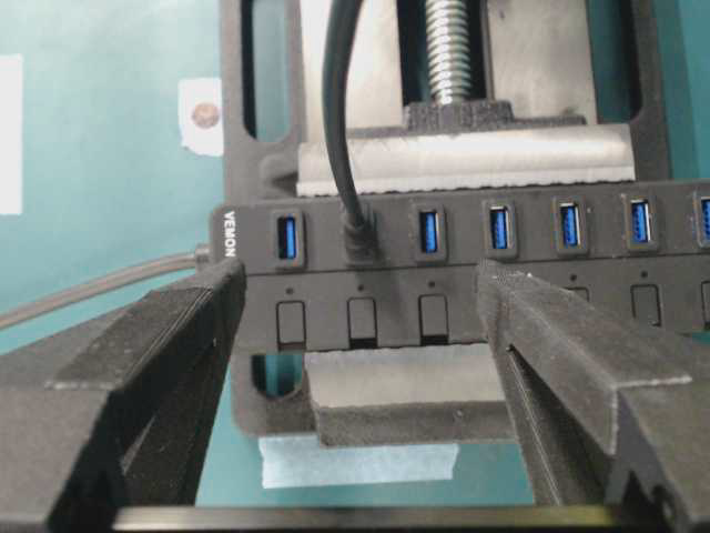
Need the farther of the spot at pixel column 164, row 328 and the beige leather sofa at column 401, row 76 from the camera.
I don't see a beige leather sofa.
Please tell me the depth of the spot at pixel column 182, row 489 as seen from the camera. Use centimetres. No need to be exact.
It's roughly 12 centimetres from the lens.
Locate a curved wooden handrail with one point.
I'd need a view that shows the curved wooden handrail, and this one doesn't.
Next: the spot at pixel column 571, row 78 or the spot at pixel column 675, row 419, which is closer to the camera?
The spot at pixel column 675, row 419 is nearer.
